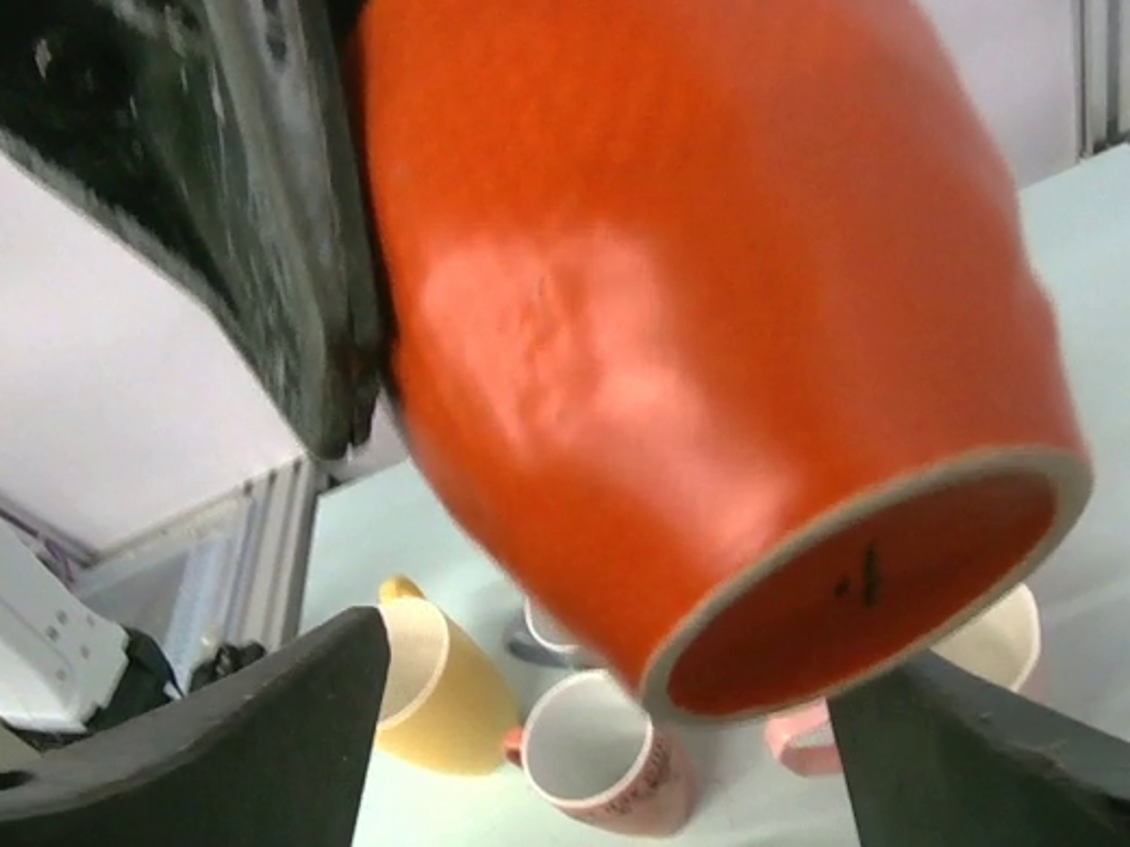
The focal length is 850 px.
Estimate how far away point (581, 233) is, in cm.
5.7
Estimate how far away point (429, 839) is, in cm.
50.6
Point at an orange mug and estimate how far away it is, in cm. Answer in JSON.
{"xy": [726, 370], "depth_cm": 5.3}
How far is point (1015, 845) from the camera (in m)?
0.080
